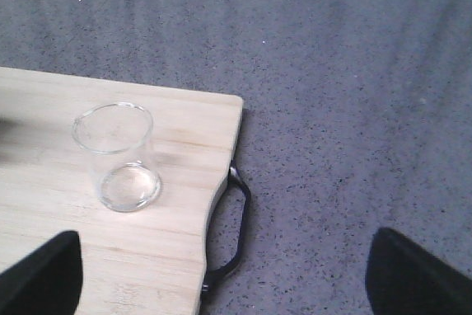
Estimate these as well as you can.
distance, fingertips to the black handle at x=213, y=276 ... 5.7 inches
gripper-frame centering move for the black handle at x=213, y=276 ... 0.4 inches to the left, then 3.7 inches down
